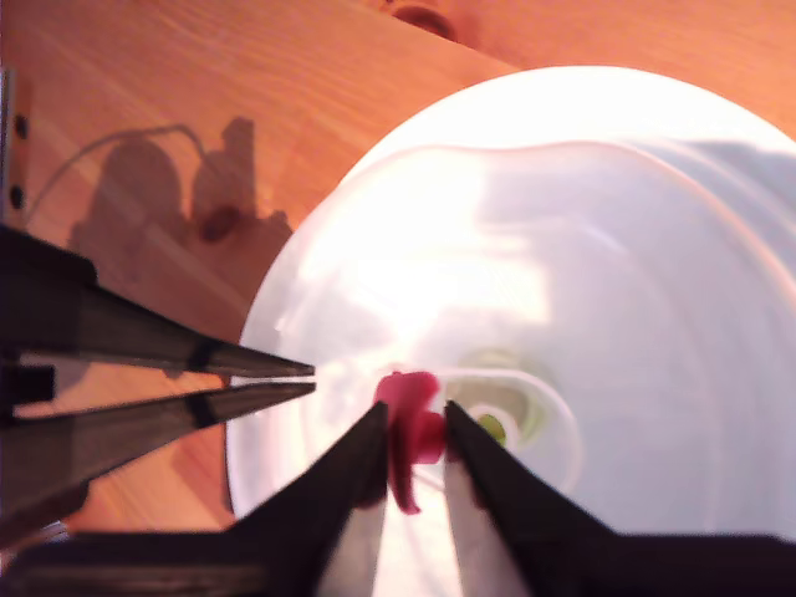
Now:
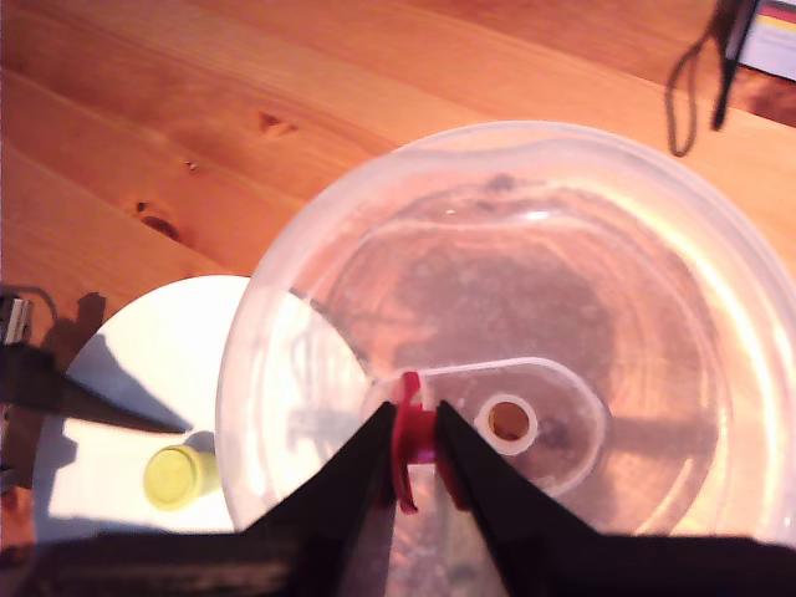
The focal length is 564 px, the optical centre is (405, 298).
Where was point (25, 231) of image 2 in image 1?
[237, 55]
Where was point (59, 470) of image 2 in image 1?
hidden
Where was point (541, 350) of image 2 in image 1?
out of view
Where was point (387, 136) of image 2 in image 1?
out of view
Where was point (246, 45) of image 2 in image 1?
out of view
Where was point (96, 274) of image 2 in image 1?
[332, 103]
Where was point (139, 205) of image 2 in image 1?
out of view
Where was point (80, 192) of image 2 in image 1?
out of view
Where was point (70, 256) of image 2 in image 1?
[296, 82]
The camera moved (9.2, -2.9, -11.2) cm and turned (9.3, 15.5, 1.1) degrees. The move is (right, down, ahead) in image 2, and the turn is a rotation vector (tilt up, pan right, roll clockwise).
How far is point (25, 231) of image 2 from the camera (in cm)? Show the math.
In image 1: (237, 55)
Lens distortion: small
Without the rotation = (237, 55) rotated by (-9.3, -15.5, -1.1) degrees = (63, 139)
Shift in y = 139 - 231 = -92 px
Pixels from centre = 139 - 298 = -159 px
Depth = (focal length * move down - pixels from centre * move ahead) / shift = (564 * (-2.9) - (-159) * (-11.2)) / (-92) = (-1635.6 - 1780.8) / (-92) = -3416.4 / (-92) = 37.1 cm
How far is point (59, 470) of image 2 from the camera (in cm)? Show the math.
In image 1: hidden, so can't triangulate
Depth ~ 32.1 cm
